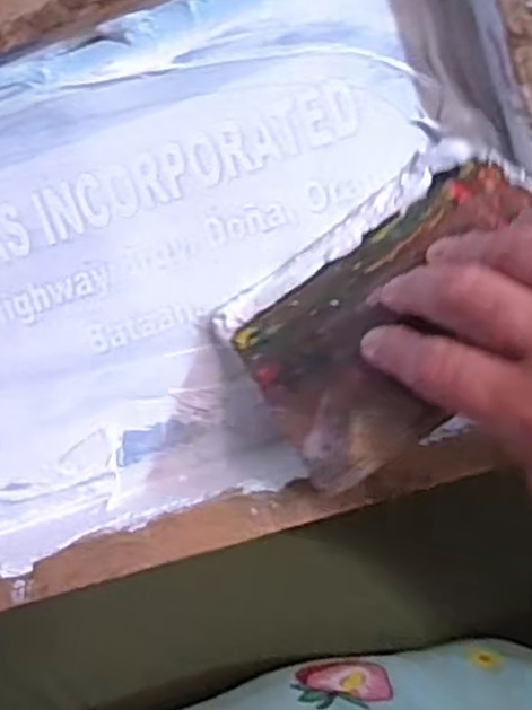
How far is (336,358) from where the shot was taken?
0.363 meters

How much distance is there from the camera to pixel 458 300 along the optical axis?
30.6cm

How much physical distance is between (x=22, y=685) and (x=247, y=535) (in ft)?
0.553

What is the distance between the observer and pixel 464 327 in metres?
0.306

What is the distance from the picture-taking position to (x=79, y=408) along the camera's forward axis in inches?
16.61

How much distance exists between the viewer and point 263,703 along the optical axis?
39.6 cm

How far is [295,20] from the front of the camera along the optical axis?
38.8 centimetres

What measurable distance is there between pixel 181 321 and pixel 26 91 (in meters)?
0.138

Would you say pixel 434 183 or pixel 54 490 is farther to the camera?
pixel 54 490

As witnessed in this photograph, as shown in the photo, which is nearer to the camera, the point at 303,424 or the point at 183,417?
the point at 303,424

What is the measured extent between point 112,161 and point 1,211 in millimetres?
63

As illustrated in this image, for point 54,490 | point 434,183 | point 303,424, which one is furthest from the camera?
point 54,490

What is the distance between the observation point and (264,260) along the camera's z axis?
0.411 m

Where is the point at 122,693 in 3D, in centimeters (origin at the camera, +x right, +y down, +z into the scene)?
(-8.2, 19.0, 46.0)

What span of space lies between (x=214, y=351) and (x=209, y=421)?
0.037 metres

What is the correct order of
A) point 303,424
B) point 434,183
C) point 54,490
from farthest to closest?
1. point 54,490
2. point 434,183
3. point 303,424

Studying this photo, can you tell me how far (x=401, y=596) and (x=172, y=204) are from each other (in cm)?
24.7

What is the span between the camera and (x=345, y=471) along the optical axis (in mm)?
337

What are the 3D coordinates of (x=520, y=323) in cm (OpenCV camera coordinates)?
(8.4, -1.1, 29.1)

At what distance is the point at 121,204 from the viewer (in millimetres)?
402

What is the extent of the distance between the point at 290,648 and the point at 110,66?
12.89 inches

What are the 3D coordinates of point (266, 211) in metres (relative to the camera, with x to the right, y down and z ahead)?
(-0.001, -0.072, 0.406)
